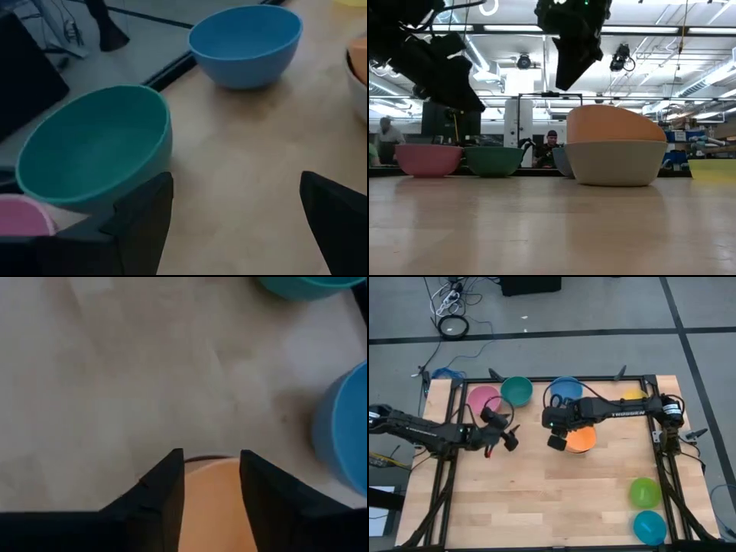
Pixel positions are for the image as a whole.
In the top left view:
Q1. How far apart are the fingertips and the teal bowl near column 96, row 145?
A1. Approx. 27.3 centimeters

